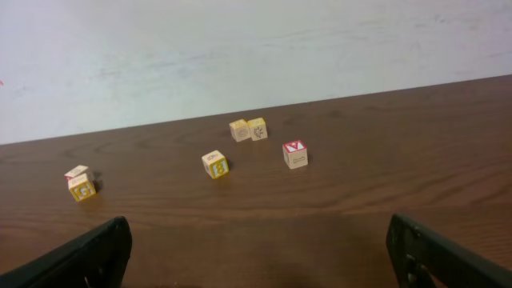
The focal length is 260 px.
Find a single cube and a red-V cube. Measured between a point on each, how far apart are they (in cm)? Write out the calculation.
Single cube: at (215, 163), depth ≈ 40.2 cm
Red-V cube: at (295, 154), depth ≈ 38.9 cm
Gap across the image ≈ 12.3 cm
Depth gap = 40.2 - 38.9 = 1.3 cm
Total distance = √(gap across the image² + depth gap²) = √(12.3² + 1.3²) = 12.4 cm
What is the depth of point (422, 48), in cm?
51.2
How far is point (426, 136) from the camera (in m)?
0.408
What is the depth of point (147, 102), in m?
0.622
